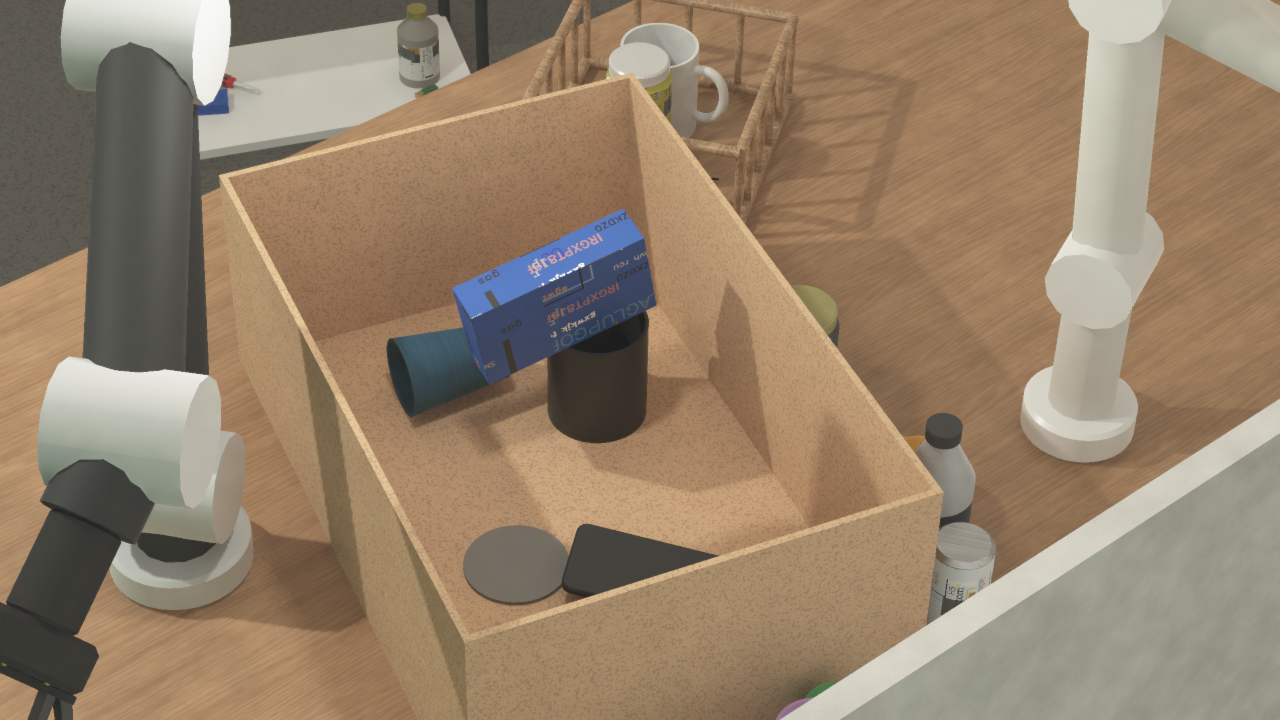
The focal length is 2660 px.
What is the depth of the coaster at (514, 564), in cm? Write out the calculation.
Actual size ≈ 8.8 cm
Opposite edges: (465, 553), (562, 576)
Apparent size = √((562 - 465)² + (576 - 553)²) = 100 px
Depth = focal length · actual size / apparent size = 2660 · 8.8 / 100 = 234.1 cm
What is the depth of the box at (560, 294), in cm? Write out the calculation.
Actual size ≈ 17.3 cm
Opposite edges: (466, 338), (646, 254)
Apparent size = √((646 - 466)² + (338 - 254)²) = 199 px
Depth = focal length · actual size / apparent size = 2660 · 17.3 / 199 = 231.2 cm
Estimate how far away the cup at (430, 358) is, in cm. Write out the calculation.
Actual size ≈ 6.5 cm
Opposite edges: (420, 334), (448, 401)
Apparent size = √((448 - 420)² + (401 - 334)²) = 73 px
Depth = focal length · actual size / apparent size = 2660 · 6.5 / 73 = 236.8 cm
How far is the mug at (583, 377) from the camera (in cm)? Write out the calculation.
Actual size ≈ 8.9 cm
Opposite edges: (547, 377), (646, 377)
Apparent size = 646 - 547 = 99 px
Depth = focal length · actual size / apparent size = 2660 · 8.9 / 99 = 239.1 cm
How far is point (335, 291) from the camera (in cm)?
249.2
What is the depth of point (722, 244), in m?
2.37
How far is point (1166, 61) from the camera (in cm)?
288.7
